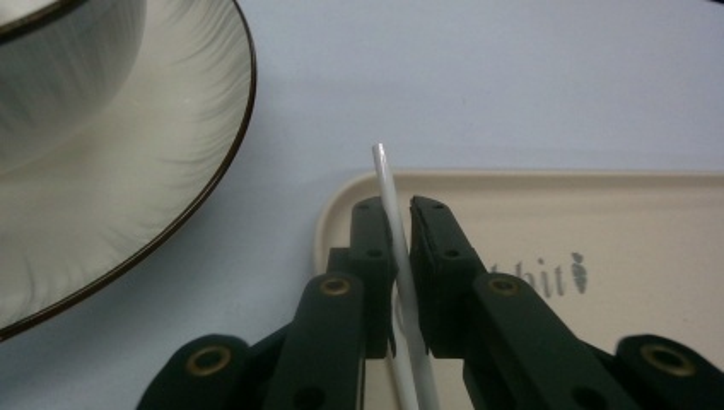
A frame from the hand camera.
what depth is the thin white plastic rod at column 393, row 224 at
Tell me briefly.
Around 0.097 m.
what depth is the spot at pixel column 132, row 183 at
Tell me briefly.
Around 0.118 m.
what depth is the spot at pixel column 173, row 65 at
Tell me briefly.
Around 0.142 m.
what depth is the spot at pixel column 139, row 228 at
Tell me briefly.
Around 0.105 m.
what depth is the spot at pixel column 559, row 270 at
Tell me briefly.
Around 0.166 m.
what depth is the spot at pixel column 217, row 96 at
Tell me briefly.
Around 0.132 m.
